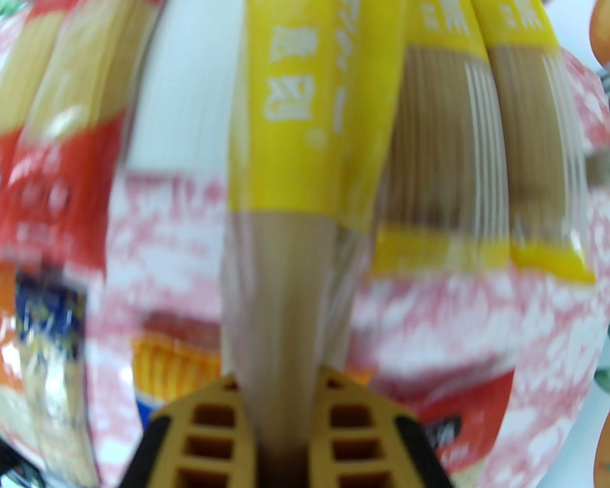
please estimate depth for the yellow spaghetti pack seen at (305, 143)
In cm, please. Tell me briefly. Answer: Depth: 5.7 centimeters.
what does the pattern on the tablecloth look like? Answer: blotchy pink and white
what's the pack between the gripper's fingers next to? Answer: it's next to two other yellow-topped packs on its right.
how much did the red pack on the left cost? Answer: can't tell from the photo
